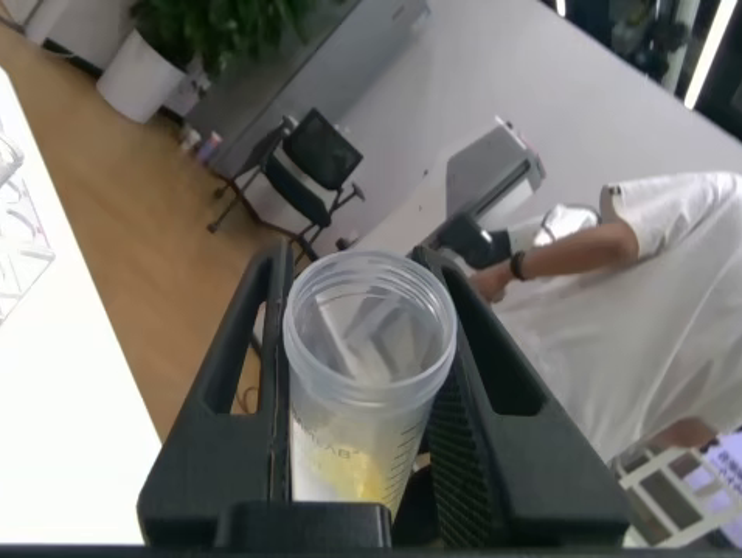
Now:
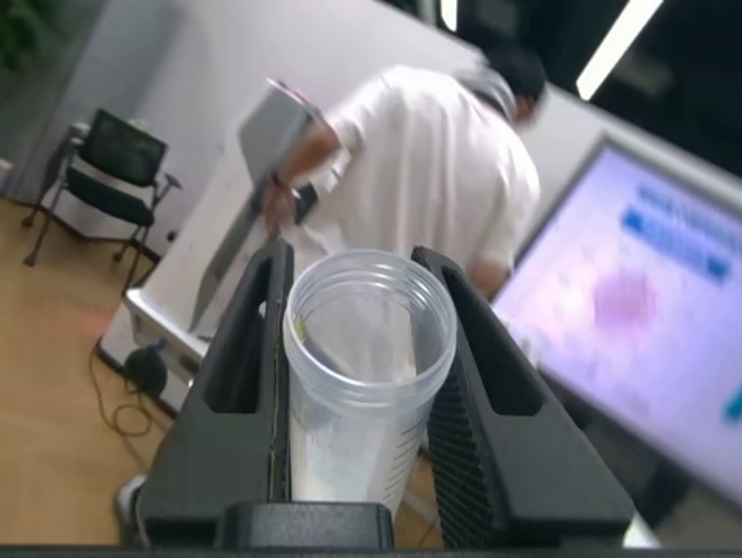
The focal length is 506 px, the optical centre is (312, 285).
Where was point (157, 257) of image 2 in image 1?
[316, 258]
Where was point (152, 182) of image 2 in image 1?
[338, 188]
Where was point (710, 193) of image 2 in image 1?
out of view
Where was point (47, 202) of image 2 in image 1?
[241, 181]
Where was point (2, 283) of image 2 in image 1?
[186, 240]
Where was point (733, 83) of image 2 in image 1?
out of view
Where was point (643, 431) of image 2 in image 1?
out of view
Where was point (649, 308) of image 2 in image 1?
out of view
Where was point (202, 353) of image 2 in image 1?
[342, 365]
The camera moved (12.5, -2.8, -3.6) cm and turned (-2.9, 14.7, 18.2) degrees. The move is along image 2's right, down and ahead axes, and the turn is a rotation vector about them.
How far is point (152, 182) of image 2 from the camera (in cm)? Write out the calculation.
Match in image 1: (338, 188)
Lens distortion: small
Corrected for the turn = (338, 188) rotated by (2.9, -14.7, -18.2) degrees = (171, 176)
Parallax in x = 171 - 152 = 19 px
Pixels from centre = 171 - 312 = -141 px
Depth = (focal length * move right - pixels from centre * move ahead) / parallax = (506 * 12.5 - (-141) * (-3.6)) / 19 = (6325 - 507.6) / 19 = 5817.4 / 19 = 306.2 cm
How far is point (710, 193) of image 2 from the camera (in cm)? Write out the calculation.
Match in image 1: out of view, so can't triangulate
Depth ≈ 227.1 cm
